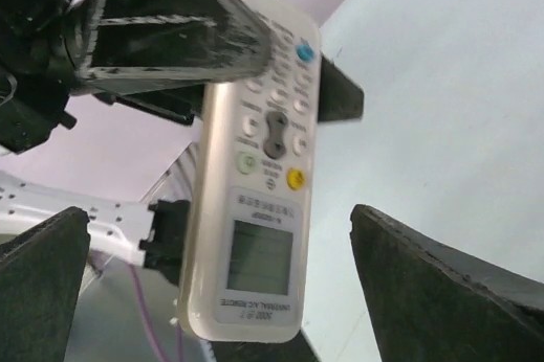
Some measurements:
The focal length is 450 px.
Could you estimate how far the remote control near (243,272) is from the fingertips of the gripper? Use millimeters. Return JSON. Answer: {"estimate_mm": 20}
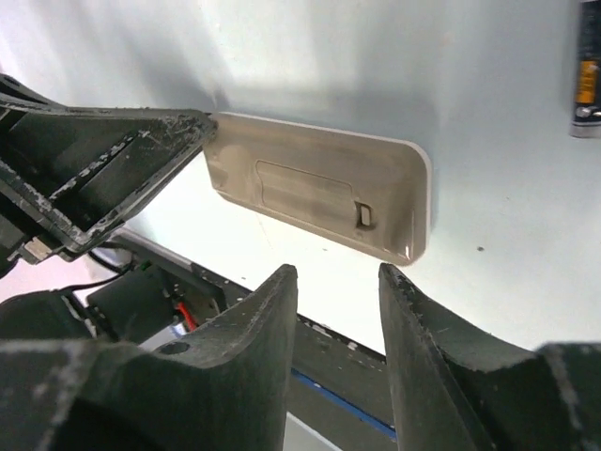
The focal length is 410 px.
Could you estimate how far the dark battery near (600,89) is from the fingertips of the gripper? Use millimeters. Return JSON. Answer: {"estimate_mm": 97}
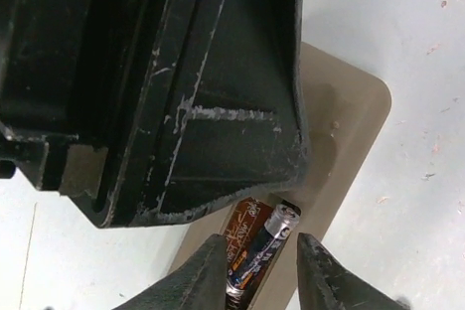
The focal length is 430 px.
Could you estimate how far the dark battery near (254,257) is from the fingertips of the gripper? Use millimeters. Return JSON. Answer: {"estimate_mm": 15}
